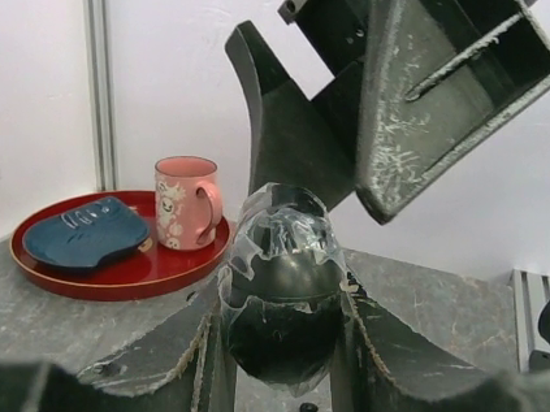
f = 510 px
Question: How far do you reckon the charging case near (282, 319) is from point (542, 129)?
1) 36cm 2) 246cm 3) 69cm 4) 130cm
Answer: 3)

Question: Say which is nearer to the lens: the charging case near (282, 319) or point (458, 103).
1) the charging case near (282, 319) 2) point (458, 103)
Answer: 1)

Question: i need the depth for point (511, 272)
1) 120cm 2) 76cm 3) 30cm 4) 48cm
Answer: 2)

